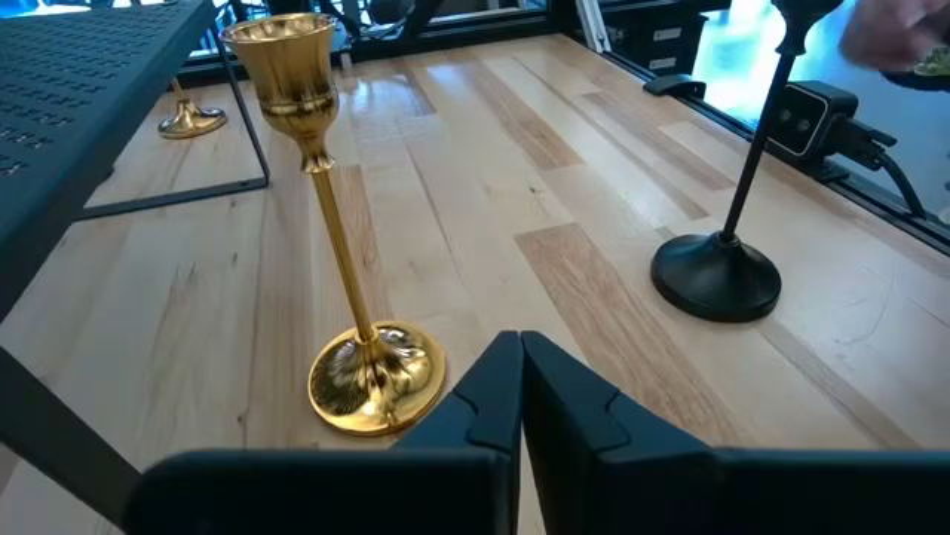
Along the hand's own axes, what displacement gets it to the tall gold holder at column 377, row 372? [inches] Use signs: + is right and down and forward. Answer: (-2.3, 2.7, 4.1)
Please report the left/right offset of the short matte black holder at column 714, row 275 from the gripper. [inches] Positive means right. Answer: 4.9
What's the approach-axis offset to the short matte black holder at column 714, row 275 from the fingertips? [inches] Answer: 6.4
